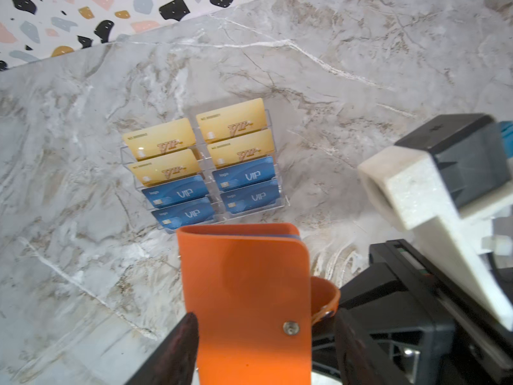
How far apart are the jaw tips and the blue VIP credit card at 255,171, in cm? Just the number.
Answer: 23.1
